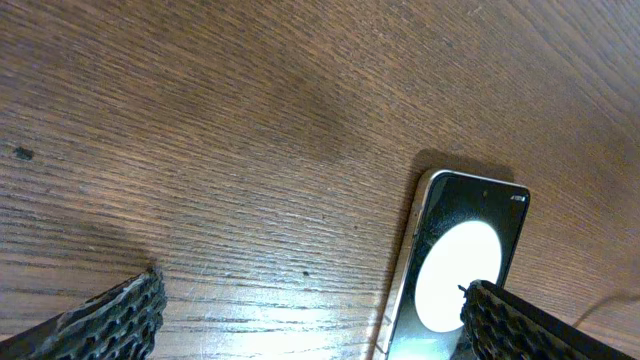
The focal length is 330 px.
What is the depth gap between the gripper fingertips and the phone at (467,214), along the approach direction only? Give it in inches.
~2.2 inches
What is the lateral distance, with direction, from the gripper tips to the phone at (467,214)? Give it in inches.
2.7 inches to the right
